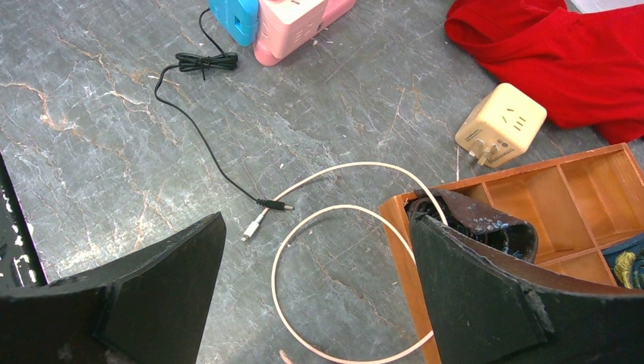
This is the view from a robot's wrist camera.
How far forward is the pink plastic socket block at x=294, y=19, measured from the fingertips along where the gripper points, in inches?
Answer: 8.4 in
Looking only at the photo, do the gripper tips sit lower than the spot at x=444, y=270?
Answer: nope
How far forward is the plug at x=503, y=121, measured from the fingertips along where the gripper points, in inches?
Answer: 6.3 in
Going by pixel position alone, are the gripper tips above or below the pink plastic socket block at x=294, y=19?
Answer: below
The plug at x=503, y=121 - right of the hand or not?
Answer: yep
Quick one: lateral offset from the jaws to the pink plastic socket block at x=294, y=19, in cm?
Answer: 2.2 cm left
